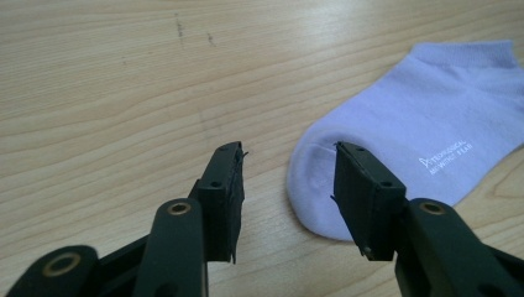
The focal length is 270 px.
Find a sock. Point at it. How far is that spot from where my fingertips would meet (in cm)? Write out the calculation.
Where the fingertips would meet: pixel (285, 166), depth ≈ 11.4 cm
Sock: pixel (435, 119), depth ≈ 16.3 cm
Forward = object depth - fingertip depth = 16.3 - 11.4 = 4.9 cm
Right of the fingertips ≈ 9.7 cm
Down from the fingertips ≈ -2.5 cm
Distance = √(forward² + right² + down²) = √(4.9² + 9.7² + (-2.5)²) = 11.2 cm
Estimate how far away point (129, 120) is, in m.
0.16
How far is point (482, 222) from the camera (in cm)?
13.7
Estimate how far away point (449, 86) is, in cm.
17.1
